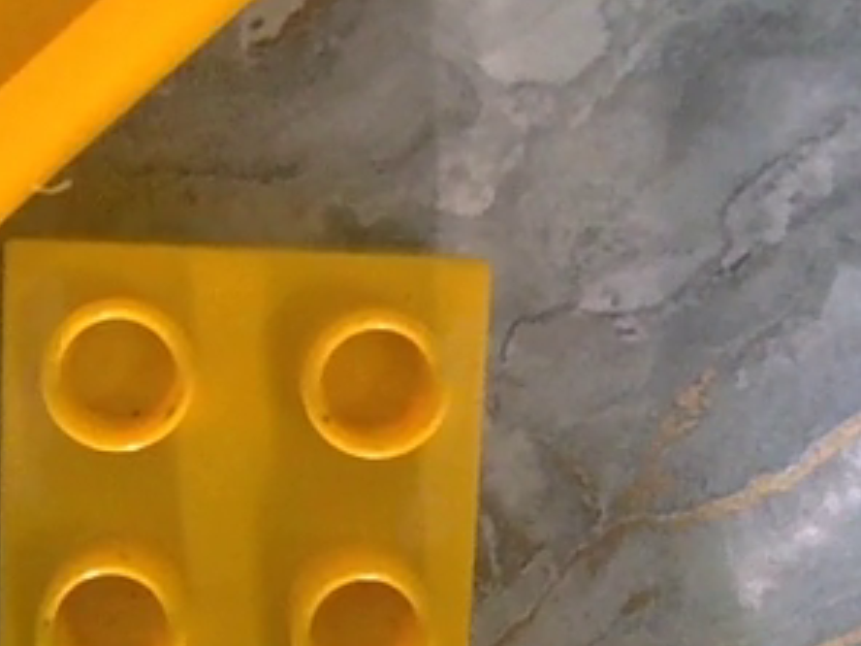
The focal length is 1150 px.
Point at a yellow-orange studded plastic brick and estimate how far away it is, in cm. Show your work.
Pixel: (245, 426)
Opposite edges: (1, 589), (466, 605)
Size in the image = sqrt((466 - 1)^2 + (605 - 589)^2) = 465 px
Real size ≈ 3.1 cm
Depth = focal length * real size / size in the image = 1150 * 3.1 / 465 = 7.7 cm
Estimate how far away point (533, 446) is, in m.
0.10
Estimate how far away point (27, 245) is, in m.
0.07
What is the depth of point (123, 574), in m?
0.07
